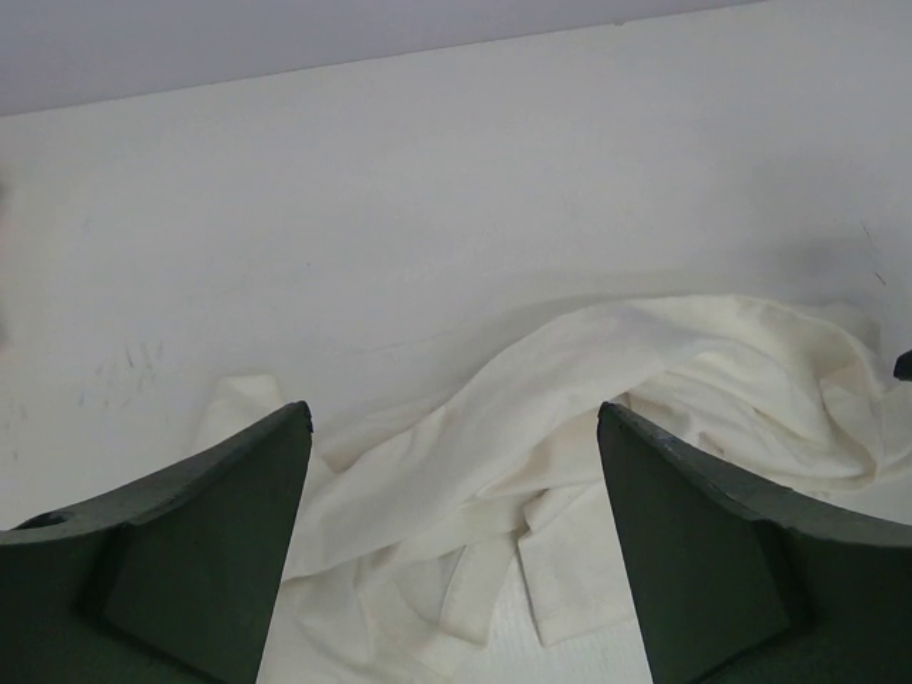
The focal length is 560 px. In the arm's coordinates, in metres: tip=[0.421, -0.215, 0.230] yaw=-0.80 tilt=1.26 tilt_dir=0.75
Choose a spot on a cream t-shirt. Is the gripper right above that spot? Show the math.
Cream t-shirt: pixel (485, 499)
Going straight down, the gripper lands at: (443, 490)
Offset right in the picture ≈ 0.024 m
Offset up in the picture ≈ -0.002 m
Picture right, in the arm's axes = (cos(yaw), sin(yaw)) = (cos(-0.80), sin(-0.80)) = (0.697, -0.717)
Picture up, in the arm's axes = (-sin(yaw), cos(yaw)) = (0.717, 0.697)
Move = offset right × picture right + offset up × picture up = 0.024 × (0.697, -0.717) + (-0.002) × (0.717, 0.697) = (0.015, -0.019) m
New position = tip + move = (0.421, -0.215) + (0.015, -0.019) = (0.436, -0.234) m
Length of the move = √(0.015² + (-0.019)²) = 0.024 m
Lined up (within 0.02 m)? 0.024 ≥ 0.02, so no
